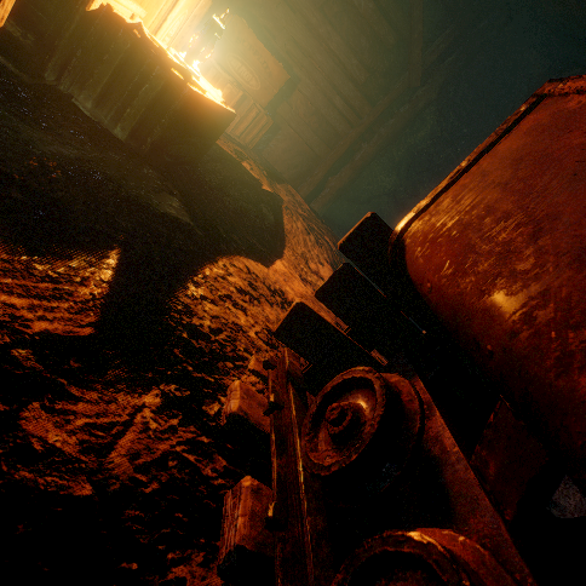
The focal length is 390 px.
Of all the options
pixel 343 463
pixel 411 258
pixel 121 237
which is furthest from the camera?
pixel 121 237

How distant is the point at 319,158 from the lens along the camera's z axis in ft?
25.4

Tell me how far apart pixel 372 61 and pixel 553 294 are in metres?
7.70

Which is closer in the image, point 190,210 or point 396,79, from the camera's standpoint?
point 190,210

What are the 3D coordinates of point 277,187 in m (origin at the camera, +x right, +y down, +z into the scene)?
(-0.23, -1.61, 5.95)

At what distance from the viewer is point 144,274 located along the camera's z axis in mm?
1506

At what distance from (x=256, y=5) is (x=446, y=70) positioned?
3400mm

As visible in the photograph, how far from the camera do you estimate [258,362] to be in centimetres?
166

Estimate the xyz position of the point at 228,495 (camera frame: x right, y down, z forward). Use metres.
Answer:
(-0.18, 0.57, 1.08)

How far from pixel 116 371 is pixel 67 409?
183mm

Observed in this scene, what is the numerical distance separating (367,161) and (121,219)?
636cm

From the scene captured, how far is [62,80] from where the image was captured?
246 cm

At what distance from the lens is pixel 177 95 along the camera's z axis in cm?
244

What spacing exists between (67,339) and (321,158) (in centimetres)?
700

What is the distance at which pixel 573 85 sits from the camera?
3.70ft

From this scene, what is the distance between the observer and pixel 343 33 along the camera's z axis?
677cm

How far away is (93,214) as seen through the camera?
155cm

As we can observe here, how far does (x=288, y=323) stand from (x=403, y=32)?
23.0 feet

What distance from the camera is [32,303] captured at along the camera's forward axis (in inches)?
44.2

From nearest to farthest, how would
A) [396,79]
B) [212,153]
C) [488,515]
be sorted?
[488,515] → [212,153] → [396,79]

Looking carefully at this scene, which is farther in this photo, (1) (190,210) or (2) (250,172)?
(2) (250,172)

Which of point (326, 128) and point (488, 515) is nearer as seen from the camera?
point (488, 515)

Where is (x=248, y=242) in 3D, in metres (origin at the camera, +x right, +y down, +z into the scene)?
(-0.38, -0.43, 3.35)
